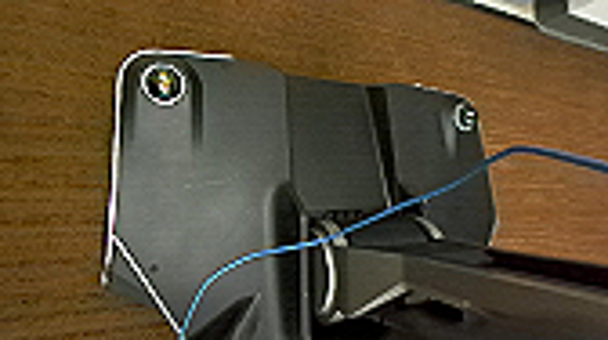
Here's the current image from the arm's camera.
Tell me how far into the scene point (171,229) sits, measured from the camera.
A) 20.6 centimetres
B) 5.4 centimetres
C) 10.6 centimetres
D) 40.1 centimetres
D)
Tell me how far into the scene point (200,211) sits, measured from the camera.
A) 117.6 centimetres
B) 41.6 centimetres
C) 197.7 centimetres
D) 70.0 centimetres
B)
Tell me how far into the scene point (193,316) sits, measured from the camera.
A) 78.3 centimetres
B) 38.7 centimetres
B)
Tell me how far into the scene point (233,287) sits, measured from the camera.
A) 77.2 centimetres
B) 40.6 centimetres
B)
Tell me how far into the scene point (266,226) sits, measured from the camera.
A) 43.7 centimetres
B) 24.2 centimetres
A)
Tell me how far into the scene point (298,283) sits, measured from the camera.
A) 26.7 centimetres
B) 40.4 centimetres
B)
Looking at this photo, what's the depth of point (287,247)?
A) 39.2 centimetres
B) 69.8 centimetres
A)
